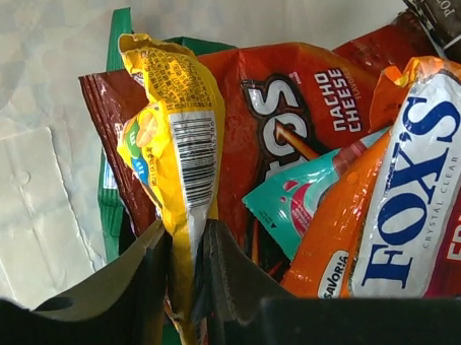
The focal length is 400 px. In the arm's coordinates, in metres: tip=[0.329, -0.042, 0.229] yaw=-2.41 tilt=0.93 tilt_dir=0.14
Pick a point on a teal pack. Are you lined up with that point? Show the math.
Teal pack: pixel (285, 202)
Spot straight below the gripper: (299, 174)
Error right in the image ≈ -0.002 m
Error up in the image ≈ -0.013 m
Image right, in the arm's axes = (cos(yaw), sin(yaw)) = (cos(-2.41), sin(-2.41)) = (-0.744, -0.668)
Image up, in the arm's axes = (-sin(yaw), cos(yaw)) = (0.668, -0.744)
Move = error right × image right + error up × image up = -0.002 × (-0.744, -0.668) + (-0.013) × (0.668, -0.744) = (-0.007, 0.011) m
New position = tip + move = (0.329, -0.042) + (-0.007, 0.011) = (0.322, -0.031) m
Length of the move = √((-0.007)² + 0.011²) = 0.013 m
Lined up (within 0.02 m)? 0.013 < 0.02, so yes
